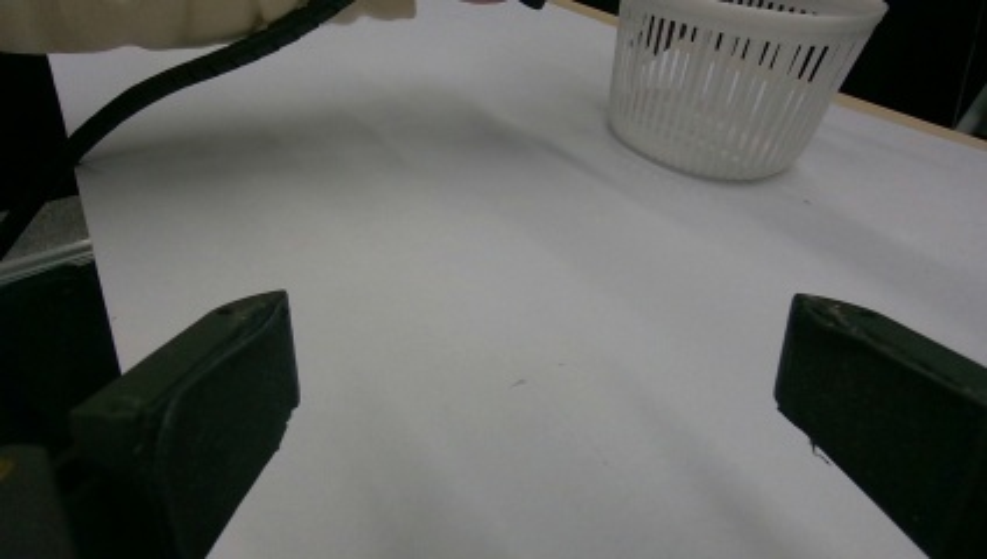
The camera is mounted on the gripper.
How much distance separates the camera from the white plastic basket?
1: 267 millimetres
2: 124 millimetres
1
